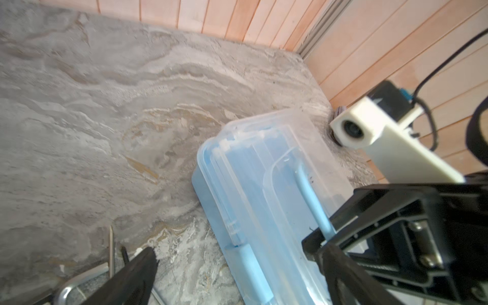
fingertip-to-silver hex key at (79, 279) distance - 17.7 centimetres
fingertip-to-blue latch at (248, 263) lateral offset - right: 1.0 centimetres
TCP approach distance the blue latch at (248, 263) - 3.6 centimetres
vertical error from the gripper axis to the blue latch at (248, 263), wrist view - down: 6.2 centimetres
